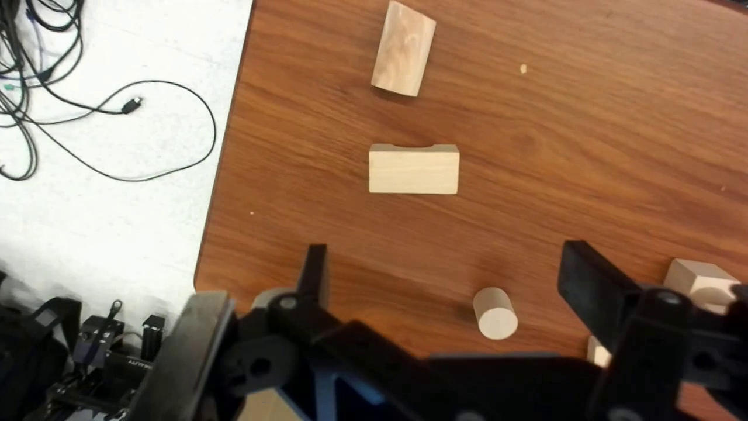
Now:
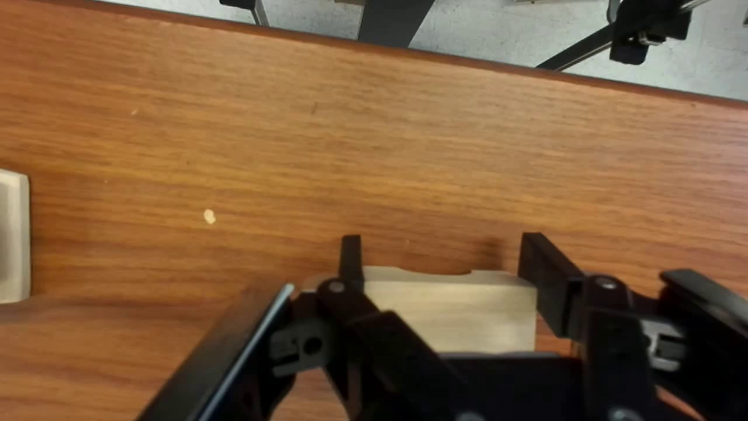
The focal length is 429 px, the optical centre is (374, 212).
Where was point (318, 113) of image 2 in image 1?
[610, 17]
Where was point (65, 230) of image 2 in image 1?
[443, 59]
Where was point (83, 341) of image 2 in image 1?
[434, 124]
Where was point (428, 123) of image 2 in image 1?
[676, 37]
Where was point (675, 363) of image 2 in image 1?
on the gripper
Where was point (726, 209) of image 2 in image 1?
out of view
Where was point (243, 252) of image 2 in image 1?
[534, 94]
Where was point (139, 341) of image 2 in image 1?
[462, 131]
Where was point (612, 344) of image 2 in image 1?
on the gripper
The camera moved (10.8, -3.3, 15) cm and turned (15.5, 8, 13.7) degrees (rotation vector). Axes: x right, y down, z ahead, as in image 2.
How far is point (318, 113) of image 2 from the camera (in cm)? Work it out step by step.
Same point in image 1: (610, 17)
Lens distortion: small
Without the rotation = (610, 17) rotated by (-15.5, -8, -13.7) degrees = (489, 115)
Parallax in x = 489 - 318 = 171 px
Pixels from centre = 489 - 374 = 115 px
Depth = (focal length · move right - pixels from centre · move ahead) / parallax = (429 · 10.8 - 115 · 15) / 171 = (4633.2 - 1725) / 171 = 2908.2 / 171 = 17.0 cm
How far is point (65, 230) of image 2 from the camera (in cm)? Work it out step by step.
Same point in image 1: (443, 59)
Lens distortion: small
Without the rotation = (443, 59) rotated by (-15.5, -8, -13.7) degrees = (358, 177)
Parallax in x = 358 - 65 = 293 px
Pixels from centre = 358 - 374 = -16 px
Depth = (focal length · move right - pixels from centre · move ahead) / parallax = (429 · 10.8 - (-16) · 15) / 293 = (4633.2 - (-240)) / 293 = 4873.2 / 293 = 16.6 cm
